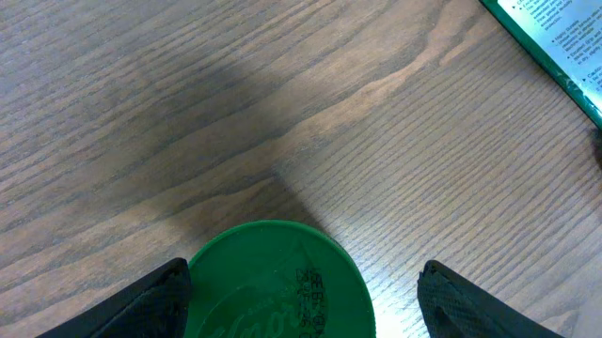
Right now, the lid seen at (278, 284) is 0.9 cm from the gripper tips.
